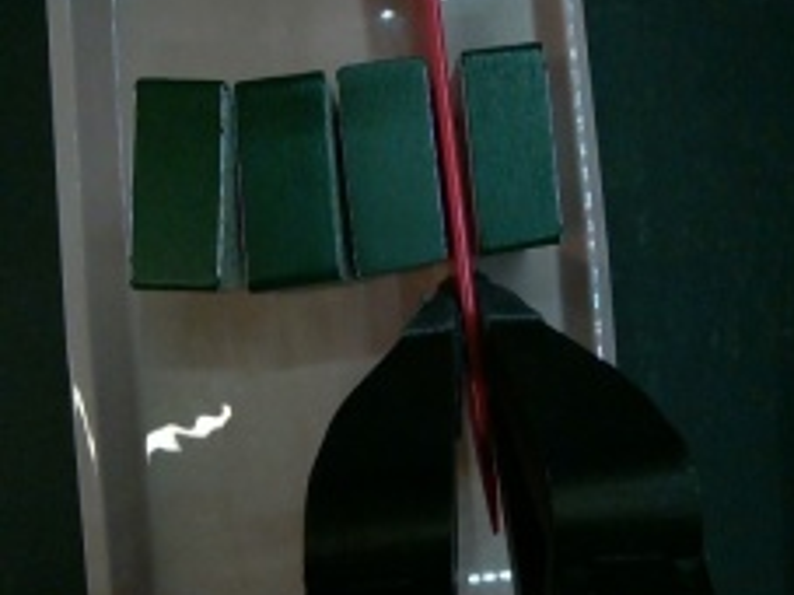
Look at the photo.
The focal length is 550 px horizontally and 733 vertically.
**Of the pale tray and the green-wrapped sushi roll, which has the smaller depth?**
green-wrapped sushi roll

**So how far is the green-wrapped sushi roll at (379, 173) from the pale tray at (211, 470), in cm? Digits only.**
8.2

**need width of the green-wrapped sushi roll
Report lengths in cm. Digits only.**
2.0

